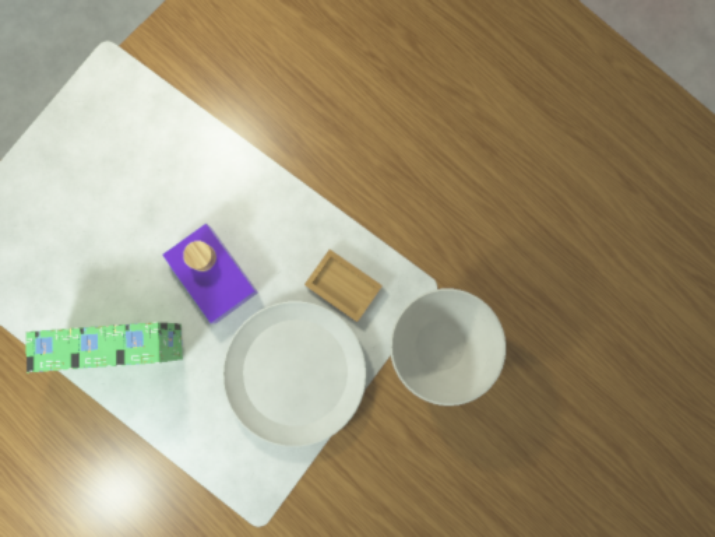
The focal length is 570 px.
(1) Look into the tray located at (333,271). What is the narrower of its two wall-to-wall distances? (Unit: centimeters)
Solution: 4.7 cm.
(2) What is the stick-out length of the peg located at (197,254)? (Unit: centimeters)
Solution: 2.9 cm.
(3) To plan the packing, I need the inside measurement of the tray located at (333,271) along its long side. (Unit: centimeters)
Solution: 7.7 cm.
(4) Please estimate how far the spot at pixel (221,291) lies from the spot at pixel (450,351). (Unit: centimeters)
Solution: 33.6 cm.
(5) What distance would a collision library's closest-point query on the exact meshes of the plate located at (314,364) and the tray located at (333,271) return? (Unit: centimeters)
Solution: 1.0 cm.
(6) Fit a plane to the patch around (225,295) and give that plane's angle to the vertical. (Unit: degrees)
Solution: 90 deg.
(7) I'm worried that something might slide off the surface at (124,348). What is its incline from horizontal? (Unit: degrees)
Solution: 0 deg.
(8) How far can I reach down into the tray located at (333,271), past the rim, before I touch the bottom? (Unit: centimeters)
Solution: 0.8 cm.
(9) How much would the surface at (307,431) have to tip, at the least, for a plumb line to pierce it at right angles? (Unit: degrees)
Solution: 34 deg.
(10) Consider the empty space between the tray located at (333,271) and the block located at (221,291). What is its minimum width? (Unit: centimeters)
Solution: 6.8 cm.
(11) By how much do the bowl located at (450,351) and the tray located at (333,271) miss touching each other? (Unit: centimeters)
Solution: 5.9 cm.
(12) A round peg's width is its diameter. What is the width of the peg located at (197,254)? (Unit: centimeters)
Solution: 3.8 cm.
